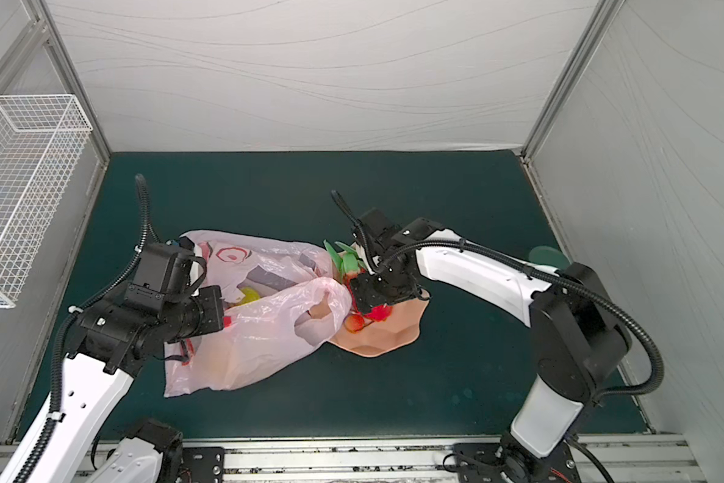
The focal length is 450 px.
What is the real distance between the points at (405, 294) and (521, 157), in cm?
70.1
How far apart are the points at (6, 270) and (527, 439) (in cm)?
75.8
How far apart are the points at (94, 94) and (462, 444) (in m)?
1.110
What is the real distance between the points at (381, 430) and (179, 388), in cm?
37.3
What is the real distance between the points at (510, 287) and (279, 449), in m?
0.513
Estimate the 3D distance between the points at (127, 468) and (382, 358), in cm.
45.0
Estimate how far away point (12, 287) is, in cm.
59.5
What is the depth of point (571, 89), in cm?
109.6
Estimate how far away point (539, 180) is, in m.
1.256
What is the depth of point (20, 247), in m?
0.619
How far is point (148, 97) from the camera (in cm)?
112.5
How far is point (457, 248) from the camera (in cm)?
59.8
